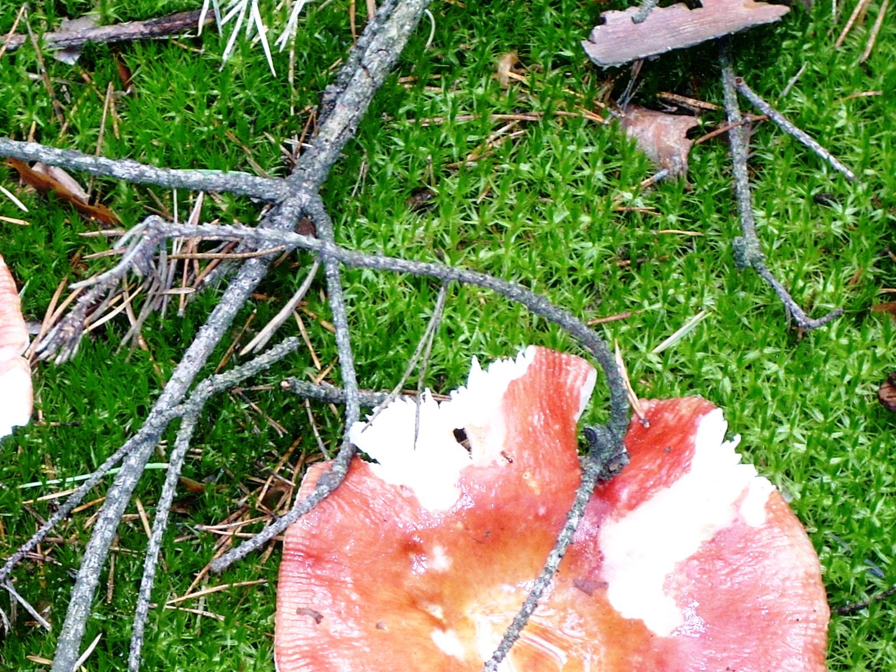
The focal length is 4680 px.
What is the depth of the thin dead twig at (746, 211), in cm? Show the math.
Opposite edges: (718, 43), (834, 318)
Actual size: about 7.1 cm
Size in pixels = sqrt((834 - 718)^2 + (318 - 43)^2) = 298 px
Distance from the camera = focal length * actual size / size in pixels = 4680 * 7.1 / 298 = 111.5 cm
